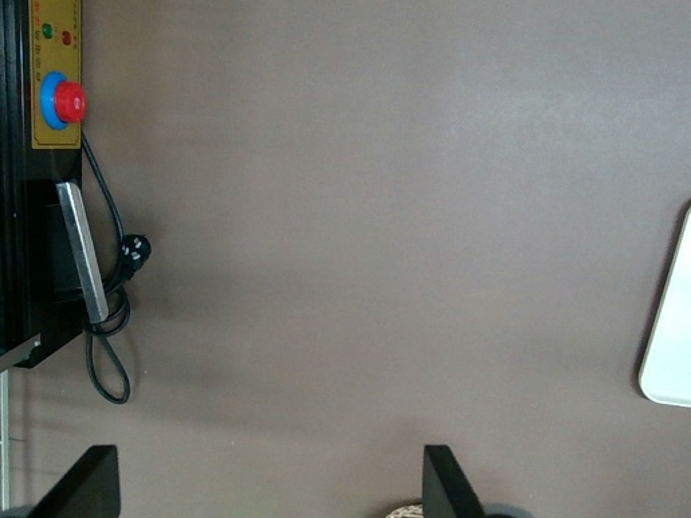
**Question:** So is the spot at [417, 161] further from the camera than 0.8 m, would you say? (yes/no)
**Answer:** no

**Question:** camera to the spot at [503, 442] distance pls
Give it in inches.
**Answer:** 25.7 in

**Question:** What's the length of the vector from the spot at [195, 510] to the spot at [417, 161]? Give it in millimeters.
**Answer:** 539 mm

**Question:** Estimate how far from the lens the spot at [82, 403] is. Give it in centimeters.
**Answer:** 66.5 cm

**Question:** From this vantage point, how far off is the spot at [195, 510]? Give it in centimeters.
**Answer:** 68.6 cm

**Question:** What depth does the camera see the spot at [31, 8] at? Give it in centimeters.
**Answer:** 46.4 cm

